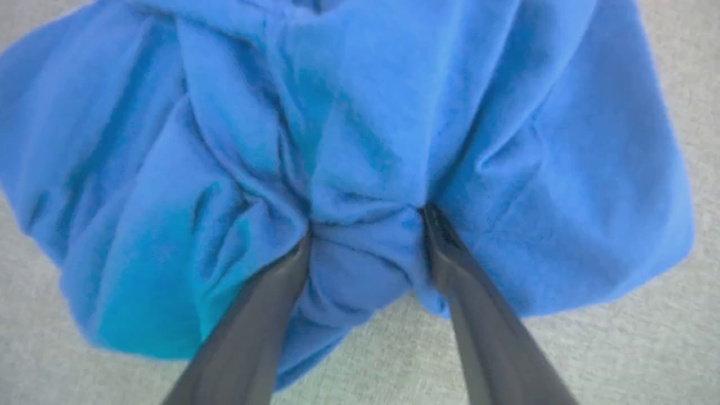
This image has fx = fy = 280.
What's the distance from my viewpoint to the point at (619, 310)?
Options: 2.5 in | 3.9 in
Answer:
3.9 in
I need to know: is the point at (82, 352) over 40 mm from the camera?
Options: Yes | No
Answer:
Yes
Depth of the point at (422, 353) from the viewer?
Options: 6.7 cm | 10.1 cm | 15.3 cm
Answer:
10.1 cm
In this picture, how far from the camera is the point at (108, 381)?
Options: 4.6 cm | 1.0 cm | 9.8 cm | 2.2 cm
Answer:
9.8 cm
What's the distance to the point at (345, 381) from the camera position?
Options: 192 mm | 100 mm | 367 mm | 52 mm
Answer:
100 mm
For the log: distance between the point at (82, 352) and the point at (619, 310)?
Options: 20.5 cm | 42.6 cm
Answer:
20.5 cm
